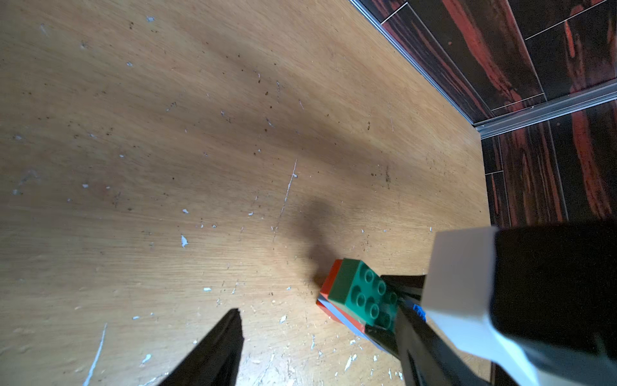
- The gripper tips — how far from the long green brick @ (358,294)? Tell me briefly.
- 7.6 centimeters from the fingertips.
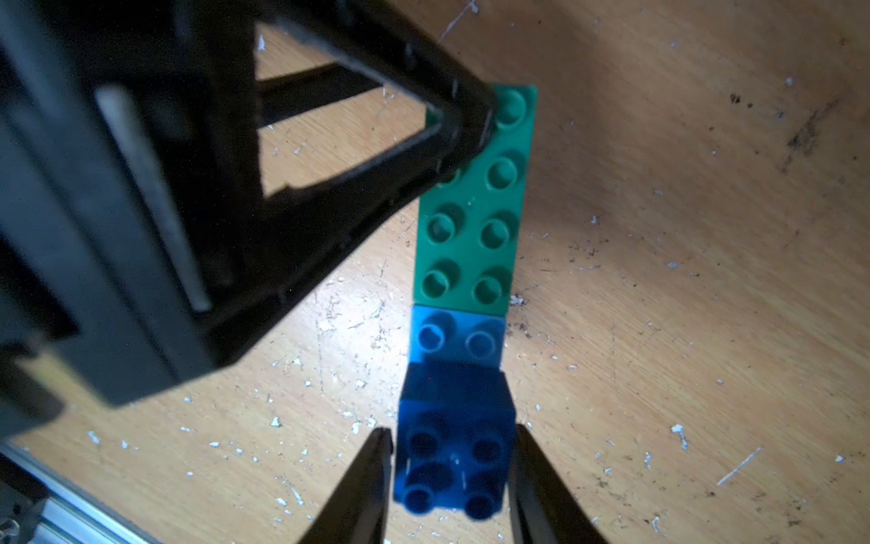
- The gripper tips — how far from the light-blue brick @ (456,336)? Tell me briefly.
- 3.2 centimeters from the fingertips.
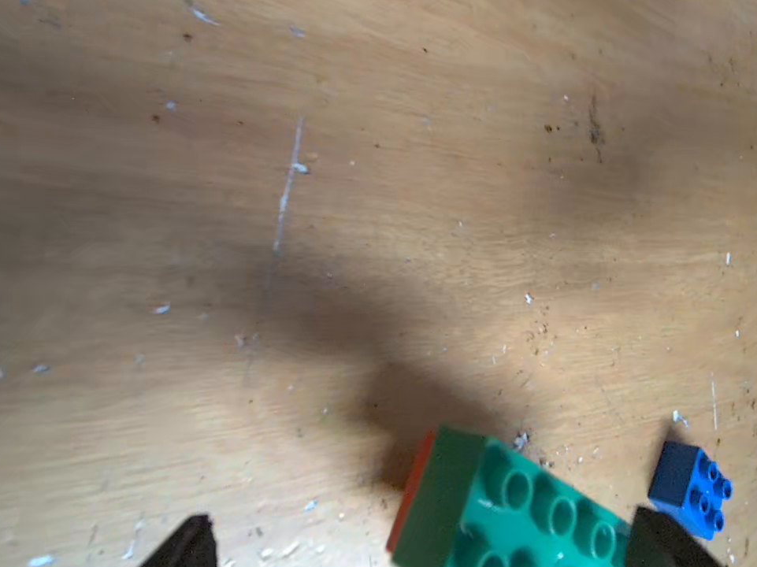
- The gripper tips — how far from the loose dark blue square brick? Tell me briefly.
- 23.2 centimeters from the fingertips.
